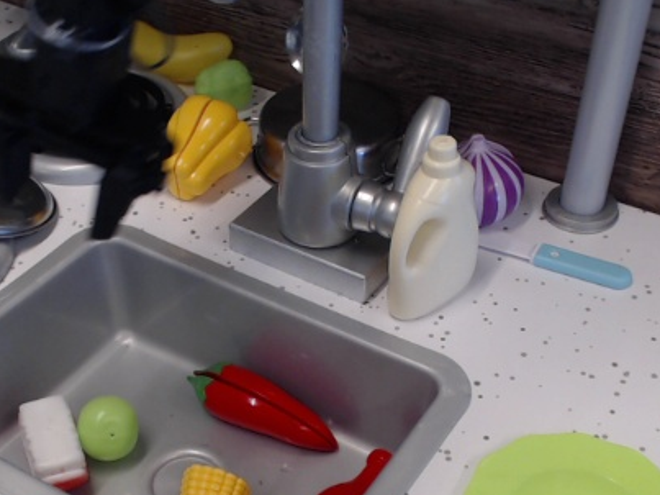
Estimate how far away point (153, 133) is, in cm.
45.1
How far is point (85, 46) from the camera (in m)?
0.402
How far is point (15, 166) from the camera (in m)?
0.493
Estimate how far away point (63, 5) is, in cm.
39.7
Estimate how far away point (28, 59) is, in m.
0.453
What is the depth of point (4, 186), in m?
0.487
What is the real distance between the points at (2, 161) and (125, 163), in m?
0.063
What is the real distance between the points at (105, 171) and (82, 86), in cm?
4.2
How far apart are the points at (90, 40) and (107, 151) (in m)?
0.066
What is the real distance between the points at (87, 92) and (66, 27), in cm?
3.0
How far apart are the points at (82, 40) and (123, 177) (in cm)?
6.8
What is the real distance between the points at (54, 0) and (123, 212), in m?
0.105
